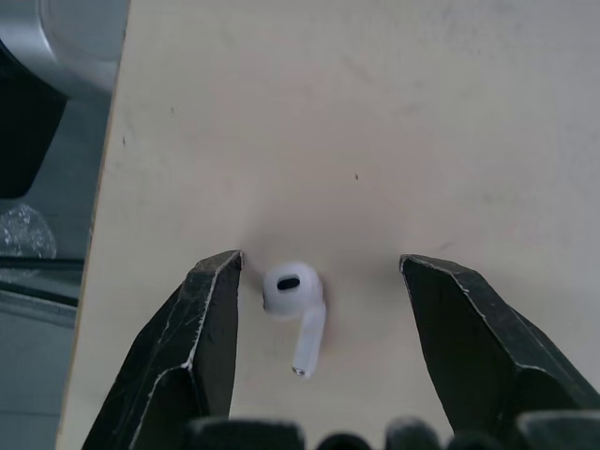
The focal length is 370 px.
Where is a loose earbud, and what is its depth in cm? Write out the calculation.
Pixel: (292, 305)
Edge pixels: (288, 262), (305, 377)
Span in the image = √((305 - 288)² + (377 - 262)²) = 116 px
Actual span ≈ 3.1 cm
Distance from the camera = focal length · actual span / span in the image = 370 · 3.1 / 116 = 9.9 cm
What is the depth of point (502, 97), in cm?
10.3
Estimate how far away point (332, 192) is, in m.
0.10
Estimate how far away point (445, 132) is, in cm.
10.3
